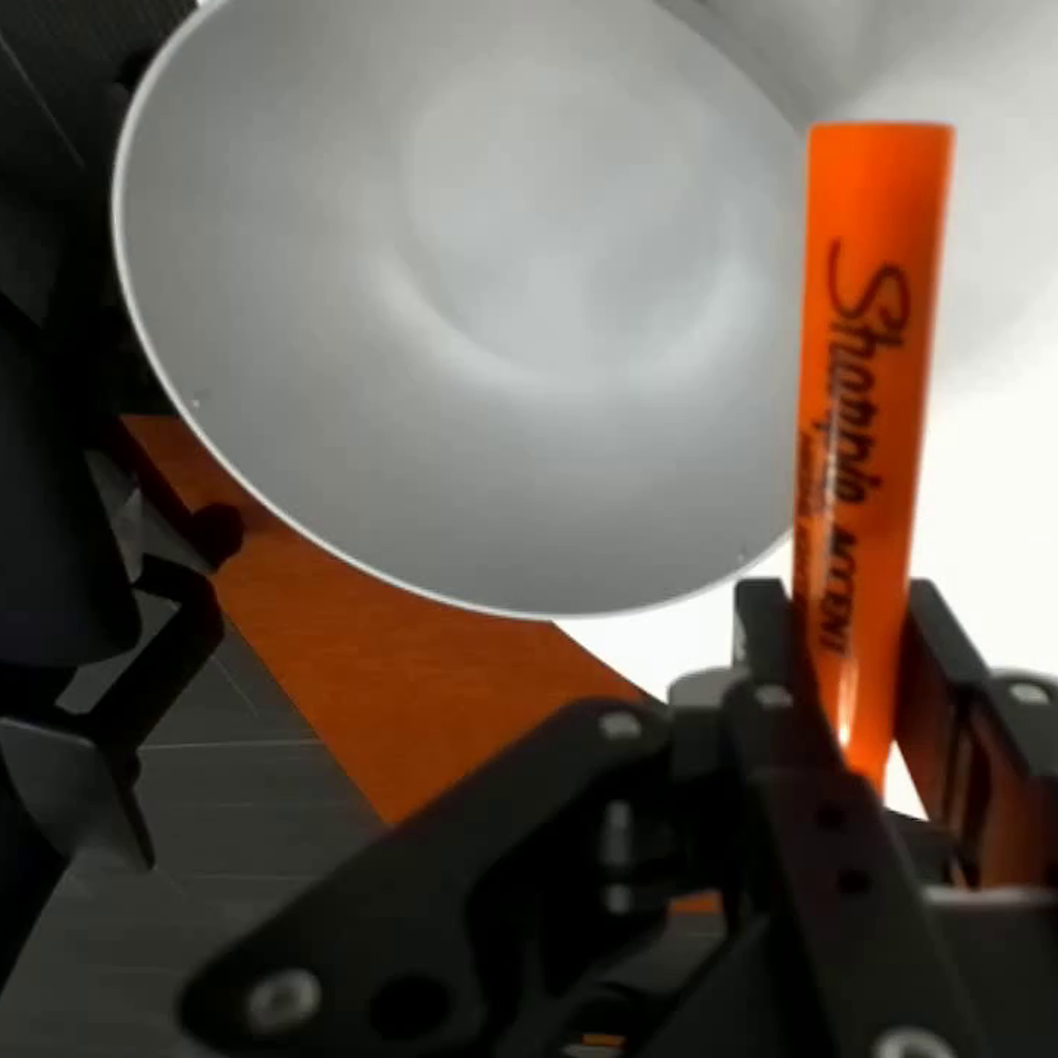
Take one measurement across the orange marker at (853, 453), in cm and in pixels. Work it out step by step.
True span ≈ 1.6 cm
Opposite edges: (798, 448), (918, 459)
Span in pixels = √((918 − 798)² + (459 − 448)²) = 121 px
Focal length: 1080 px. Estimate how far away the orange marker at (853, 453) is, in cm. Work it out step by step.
Distance = focal length × true span / span in pixels = 1080 × 1.6 / 121 = 14.3 cm
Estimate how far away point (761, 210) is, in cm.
27.5
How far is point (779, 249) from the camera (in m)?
0.279
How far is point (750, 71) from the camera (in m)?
0.244
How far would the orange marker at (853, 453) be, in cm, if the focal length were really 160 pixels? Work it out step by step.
Distance = focal length × true span / span in pixels = 160 × 1.6 / 121 = 2.1 cm
